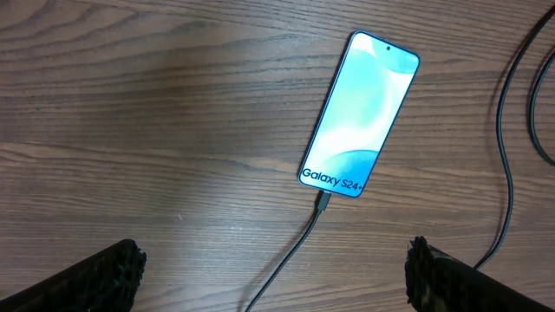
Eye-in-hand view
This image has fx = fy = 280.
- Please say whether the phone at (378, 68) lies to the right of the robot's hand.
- yes
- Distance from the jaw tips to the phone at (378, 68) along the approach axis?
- Approximately 21.4 centimetres.
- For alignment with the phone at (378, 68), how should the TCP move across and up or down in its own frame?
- Right 9.8 centimetres; up 3.0 centimetres.
